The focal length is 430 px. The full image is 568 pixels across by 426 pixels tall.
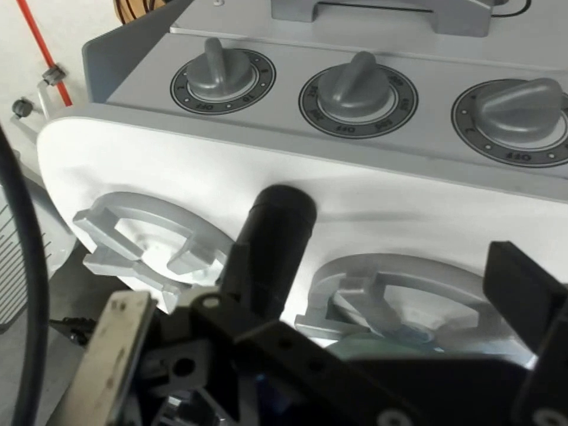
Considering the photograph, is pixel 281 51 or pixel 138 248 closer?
pixel 281 51

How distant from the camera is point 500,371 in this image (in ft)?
0.296

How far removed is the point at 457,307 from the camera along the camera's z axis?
8.67 inches

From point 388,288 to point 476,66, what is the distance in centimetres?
12.3

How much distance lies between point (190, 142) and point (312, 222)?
0.069m

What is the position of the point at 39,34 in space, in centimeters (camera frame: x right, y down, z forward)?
(-87.7, -64.3, 157.9)

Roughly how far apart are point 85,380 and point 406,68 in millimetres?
204

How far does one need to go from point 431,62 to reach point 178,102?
0.134 meters

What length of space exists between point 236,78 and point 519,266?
15.9 centimetres

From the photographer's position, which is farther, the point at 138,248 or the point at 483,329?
the point at 138,248

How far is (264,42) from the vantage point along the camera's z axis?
0.846 ft

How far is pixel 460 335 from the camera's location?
0.230 meters

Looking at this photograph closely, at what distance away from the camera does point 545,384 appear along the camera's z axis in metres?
0.076

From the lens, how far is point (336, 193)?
19.9 cm

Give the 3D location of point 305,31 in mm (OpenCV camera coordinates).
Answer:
(13, -109, 260)

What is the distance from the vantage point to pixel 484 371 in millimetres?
90

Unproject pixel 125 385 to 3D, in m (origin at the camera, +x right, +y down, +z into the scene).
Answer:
(-0.031, 0.034, 0.085)

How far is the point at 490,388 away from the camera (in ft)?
0.281

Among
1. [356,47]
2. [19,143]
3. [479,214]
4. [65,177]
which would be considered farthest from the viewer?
[19,143]

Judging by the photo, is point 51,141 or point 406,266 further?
point 51,141

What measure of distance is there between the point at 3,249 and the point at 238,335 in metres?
1.569

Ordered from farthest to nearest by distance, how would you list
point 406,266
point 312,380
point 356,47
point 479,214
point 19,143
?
point 19,143
point 356,47
point 406,266
point 479,214
point 312,380

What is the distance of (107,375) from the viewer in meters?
0.088
